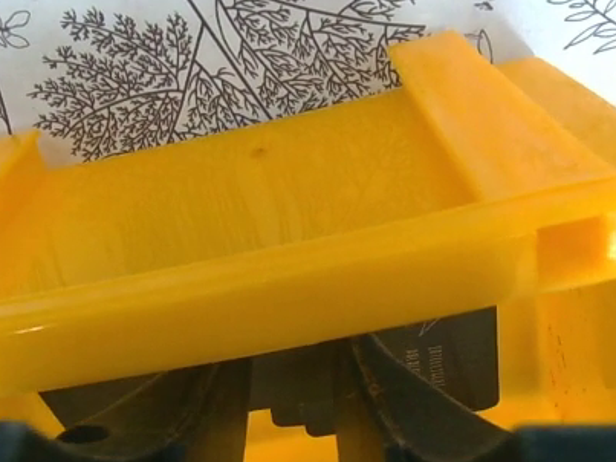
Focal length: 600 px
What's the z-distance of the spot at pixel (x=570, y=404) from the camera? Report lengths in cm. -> It's about 15.2 centimeters away.
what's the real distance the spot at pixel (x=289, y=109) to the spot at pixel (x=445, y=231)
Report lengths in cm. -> I'd say 7.5 centimeters.
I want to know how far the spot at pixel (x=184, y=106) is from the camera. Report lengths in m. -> That's 0.131 meters.
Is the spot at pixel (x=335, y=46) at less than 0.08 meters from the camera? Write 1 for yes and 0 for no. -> 0
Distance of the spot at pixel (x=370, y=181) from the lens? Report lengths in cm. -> Approximately 10.2 centimeters.
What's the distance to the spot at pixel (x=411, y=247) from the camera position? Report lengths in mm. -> The spot at pixel (x=411, y=247) sits about 65 millimeters away.
